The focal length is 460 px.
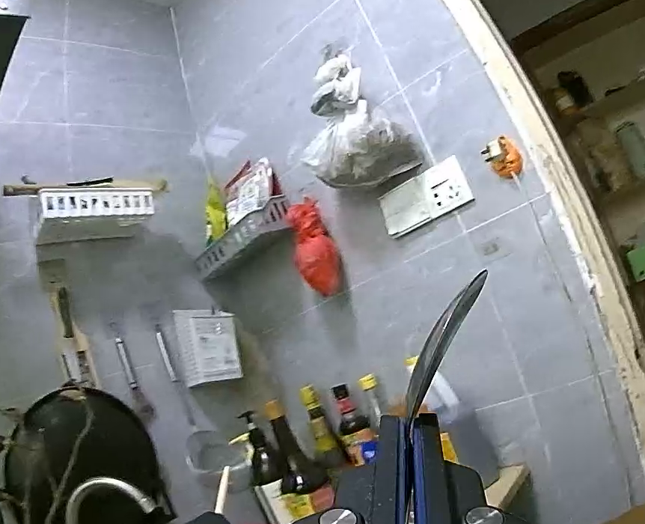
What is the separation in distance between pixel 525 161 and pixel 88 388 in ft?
2.691

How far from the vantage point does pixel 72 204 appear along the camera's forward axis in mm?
766

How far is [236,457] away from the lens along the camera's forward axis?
90.3 centimetres

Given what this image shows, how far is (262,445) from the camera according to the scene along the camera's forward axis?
0.848 m

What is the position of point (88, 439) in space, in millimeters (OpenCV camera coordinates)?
(-399, 275, 651)

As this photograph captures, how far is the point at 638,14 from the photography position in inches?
58.64

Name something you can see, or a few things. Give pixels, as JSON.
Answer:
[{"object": "metal spoon", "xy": [445, 336]}]

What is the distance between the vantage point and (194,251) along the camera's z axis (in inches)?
42.72

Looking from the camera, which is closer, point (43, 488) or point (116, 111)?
point (43, 488)

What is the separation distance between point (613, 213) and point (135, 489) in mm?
1945

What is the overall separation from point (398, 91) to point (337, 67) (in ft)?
0.421

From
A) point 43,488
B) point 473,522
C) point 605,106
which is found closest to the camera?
point 473,522

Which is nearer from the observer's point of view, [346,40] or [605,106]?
[346,40]

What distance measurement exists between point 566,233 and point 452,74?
13.52 inches

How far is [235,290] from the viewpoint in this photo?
44.15 inches

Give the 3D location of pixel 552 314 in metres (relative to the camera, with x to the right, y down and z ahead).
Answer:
(0.363, 0.079, 0.662)

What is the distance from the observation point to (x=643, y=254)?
1.448 m

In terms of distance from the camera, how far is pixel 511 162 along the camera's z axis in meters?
0.679
